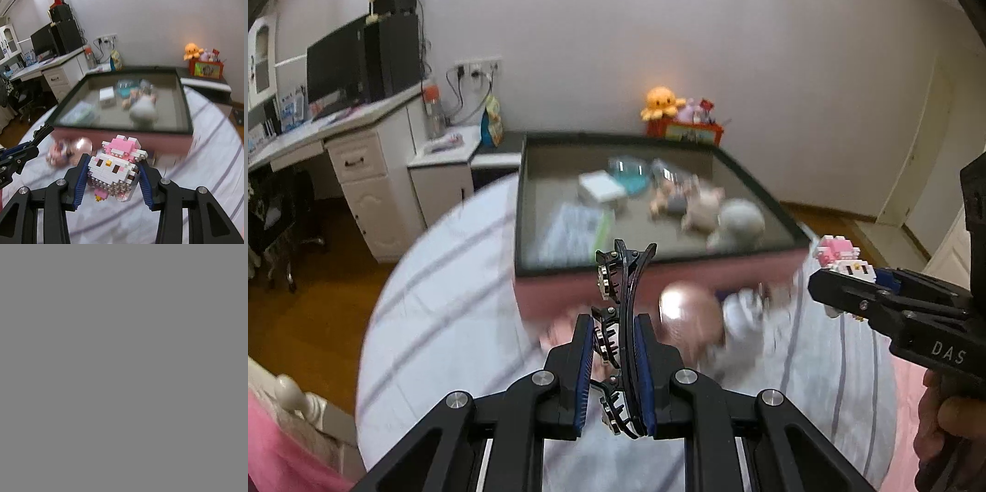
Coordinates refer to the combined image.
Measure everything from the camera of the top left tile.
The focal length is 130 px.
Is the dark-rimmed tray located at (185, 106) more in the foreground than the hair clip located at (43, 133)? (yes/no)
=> no
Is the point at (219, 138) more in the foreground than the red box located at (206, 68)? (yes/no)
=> yes
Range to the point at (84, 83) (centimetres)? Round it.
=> approximately 39 centimetres
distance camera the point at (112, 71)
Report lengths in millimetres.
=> approximately 376 millimetres
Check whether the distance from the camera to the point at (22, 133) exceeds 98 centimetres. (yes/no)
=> yes
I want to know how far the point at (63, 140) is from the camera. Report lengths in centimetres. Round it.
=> approximately 25 centimetres
